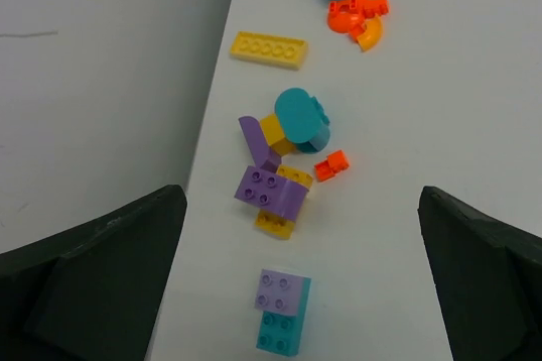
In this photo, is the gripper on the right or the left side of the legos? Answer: Right.
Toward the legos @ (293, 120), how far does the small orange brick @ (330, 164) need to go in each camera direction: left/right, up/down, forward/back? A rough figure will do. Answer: Left by 4 cm, up by 4 cm, forward by 1 cm.
